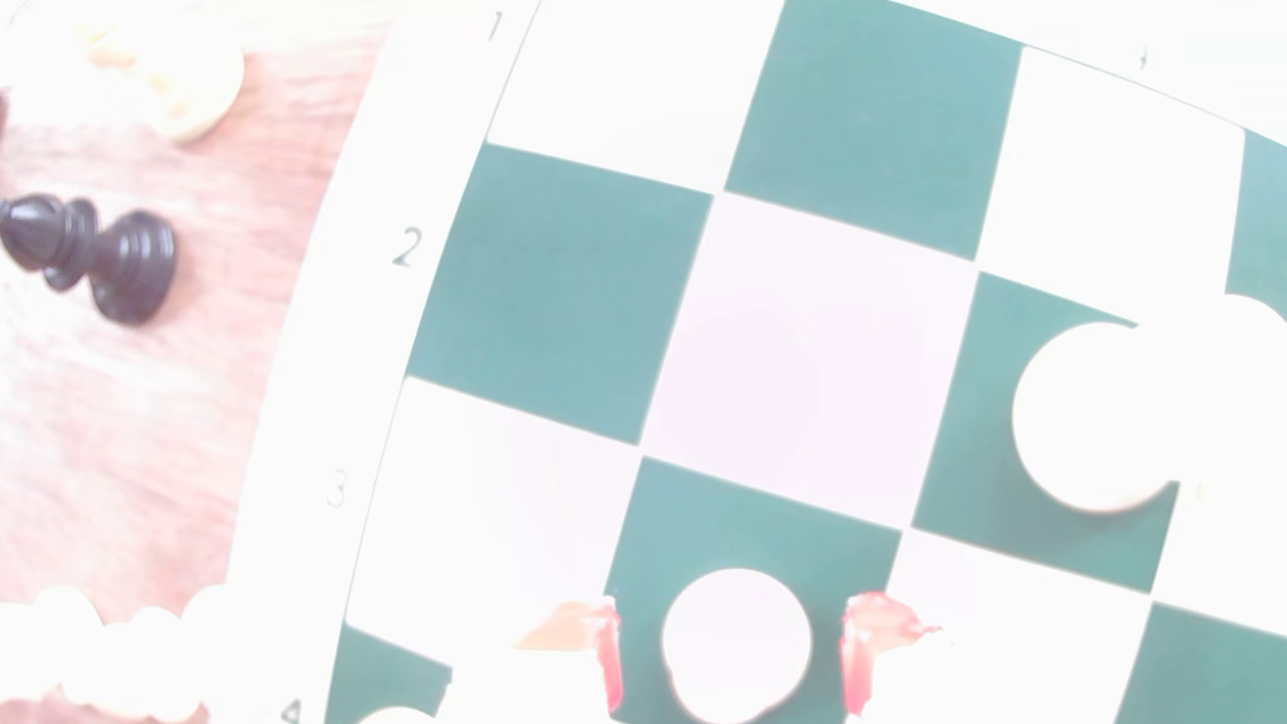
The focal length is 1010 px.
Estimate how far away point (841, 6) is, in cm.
14.2
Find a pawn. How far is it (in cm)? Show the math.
Location: (737, 645)
Edge pixels: (670, 681), (801, 605)
Span in pixels = √((801 − 670)² + (681 − 605)²) = 151 px
Physical span ≈ 2.0 cm
Depth = focal length × physical span / span in pixels = 1010 × 2.0 / 151 = 13.4 cm
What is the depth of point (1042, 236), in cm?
13.8
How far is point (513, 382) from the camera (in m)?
0.140
